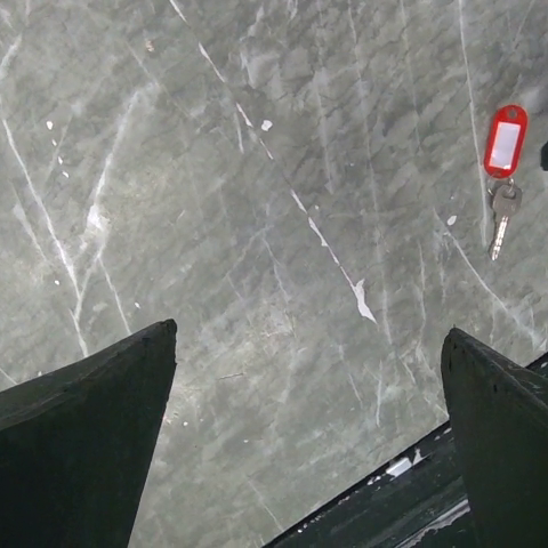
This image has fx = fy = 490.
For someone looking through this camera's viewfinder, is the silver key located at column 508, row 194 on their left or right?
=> right
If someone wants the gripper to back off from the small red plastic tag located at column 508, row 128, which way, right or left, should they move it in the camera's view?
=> left
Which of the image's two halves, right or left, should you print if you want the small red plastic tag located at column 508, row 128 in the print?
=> right
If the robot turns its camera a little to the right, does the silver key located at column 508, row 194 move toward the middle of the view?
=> yes
